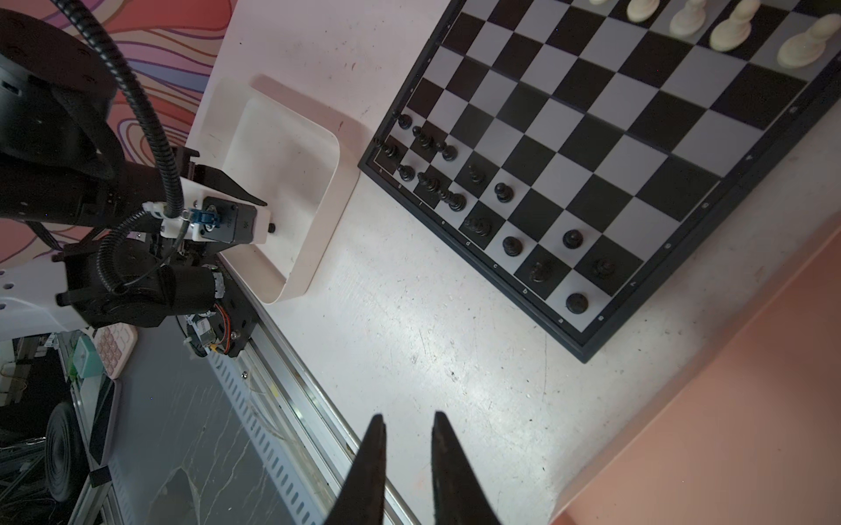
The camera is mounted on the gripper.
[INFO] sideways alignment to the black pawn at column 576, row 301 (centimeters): right: 11.4
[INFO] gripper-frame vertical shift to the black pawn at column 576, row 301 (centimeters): down: 2.1
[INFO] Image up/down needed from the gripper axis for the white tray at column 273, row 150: up
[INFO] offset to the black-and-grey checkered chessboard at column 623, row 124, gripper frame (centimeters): right: 14.3, up: 7.6 and forward: 14.4
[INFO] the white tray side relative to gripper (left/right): left
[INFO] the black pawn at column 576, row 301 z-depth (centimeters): 19.2
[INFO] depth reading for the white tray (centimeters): 39.4
